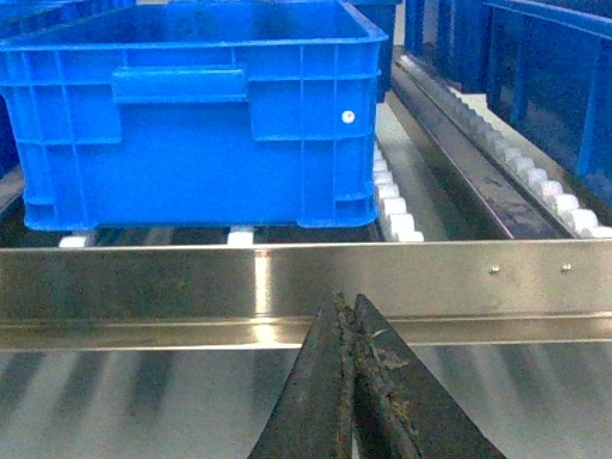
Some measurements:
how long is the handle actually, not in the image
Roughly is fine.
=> 10cm
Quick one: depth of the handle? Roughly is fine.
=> 43cm
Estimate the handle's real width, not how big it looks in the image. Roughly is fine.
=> 3cm
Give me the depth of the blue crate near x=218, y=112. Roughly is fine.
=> 45cm
